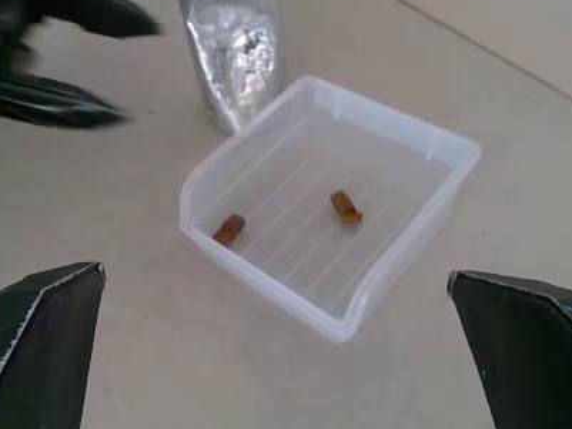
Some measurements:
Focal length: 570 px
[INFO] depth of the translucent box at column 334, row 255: 11 in
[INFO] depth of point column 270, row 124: 12 in
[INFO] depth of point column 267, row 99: 13 in
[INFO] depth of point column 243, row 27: 12 in
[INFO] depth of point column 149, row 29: 12 in
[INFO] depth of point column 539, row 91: 14 in
